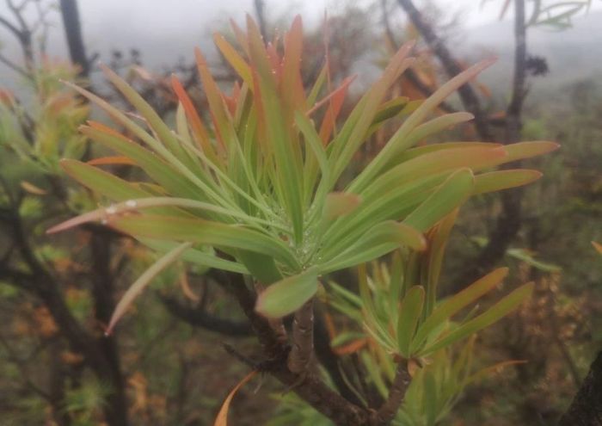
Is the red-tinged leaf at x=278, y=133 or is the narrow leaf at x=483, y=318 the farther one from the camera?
the narrow leaf
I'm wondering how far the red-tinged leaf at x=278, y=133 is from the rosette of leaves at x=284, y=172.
about 2 cm
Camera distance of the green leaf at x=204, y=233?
about 30 cm
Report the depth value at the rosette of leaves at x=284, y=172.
about 35 cm
